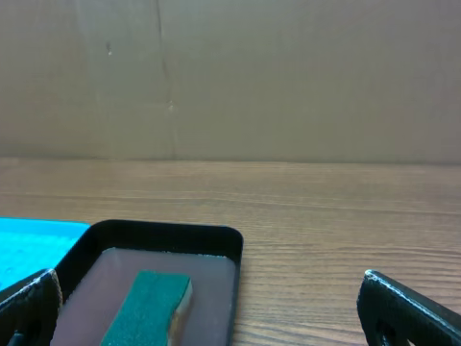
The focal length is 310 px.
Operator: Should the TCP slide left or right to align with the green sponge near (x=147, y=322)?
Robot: left
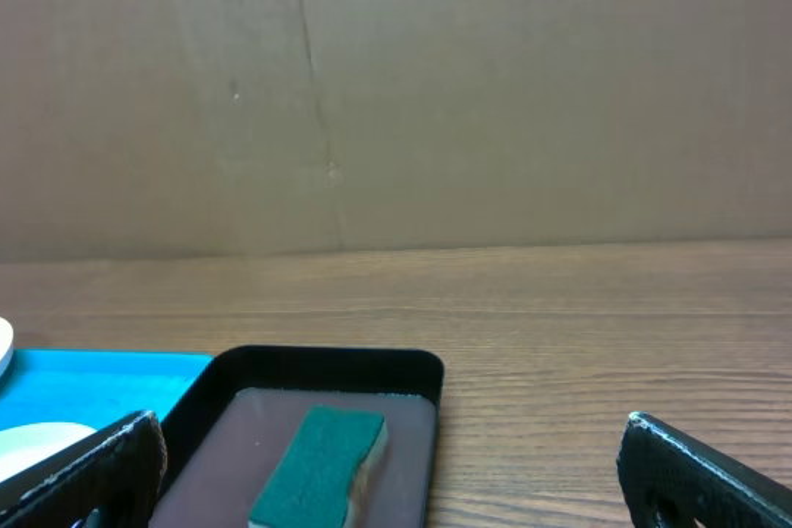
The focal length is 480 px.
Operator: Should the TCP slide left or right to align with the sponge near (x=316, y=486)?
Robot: left
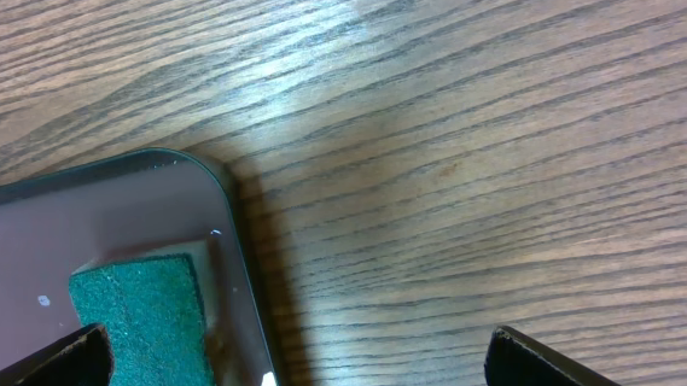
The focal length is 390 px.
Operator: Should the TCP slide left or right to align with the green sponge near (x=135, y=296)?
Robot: left
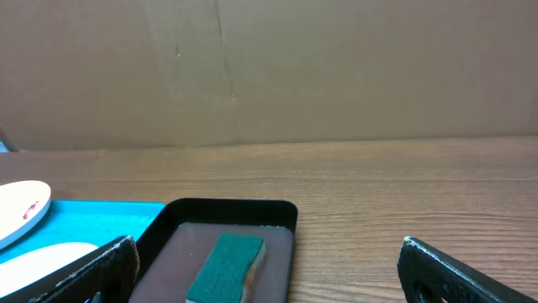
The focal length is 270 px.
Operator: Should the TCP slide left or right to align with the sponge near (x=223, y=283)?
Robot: left
